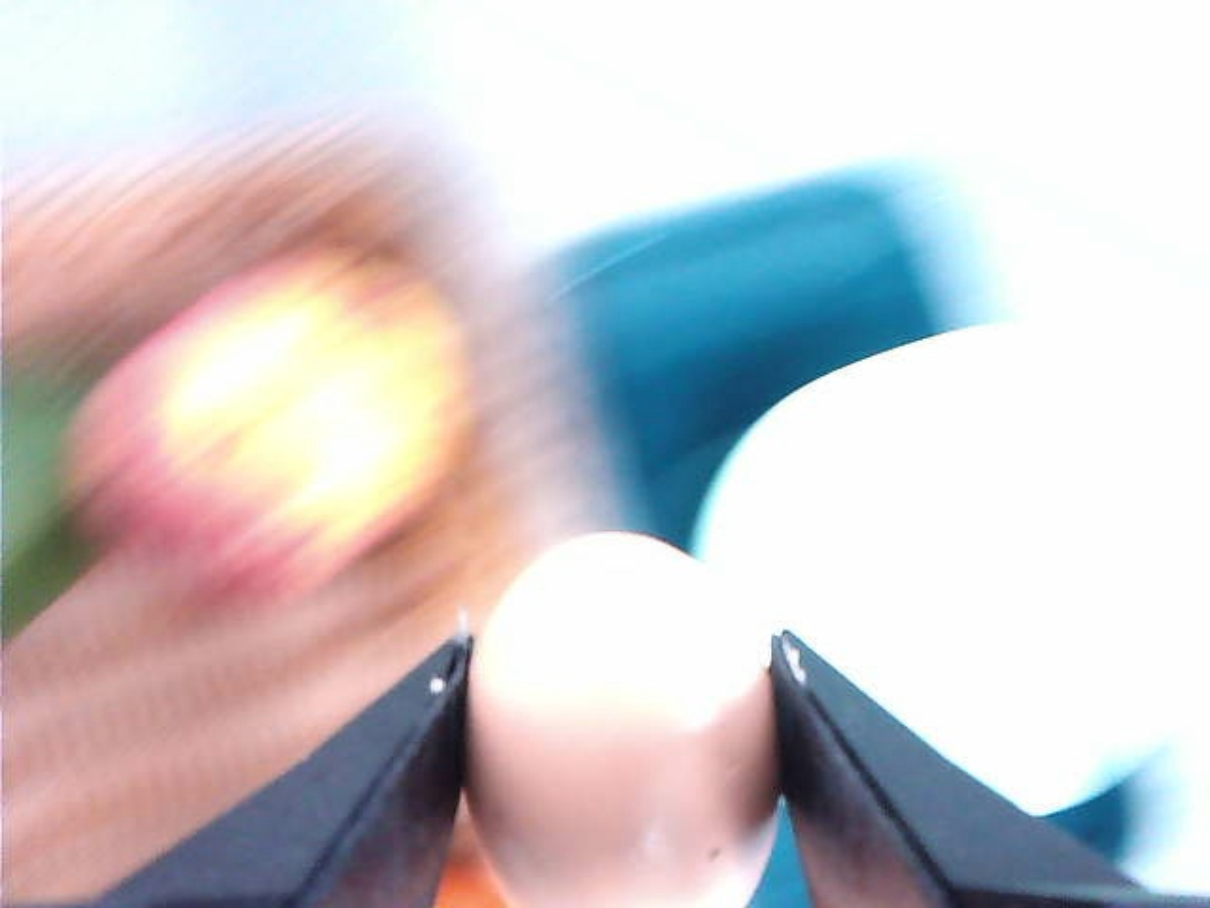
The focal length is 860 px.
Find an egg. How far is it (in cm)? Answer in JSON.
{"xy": [624, 738], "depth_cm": 9.6}
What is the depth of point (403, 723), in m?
0.10
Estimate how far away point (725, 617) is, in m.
0.11
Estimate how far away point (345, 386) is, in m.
0.22
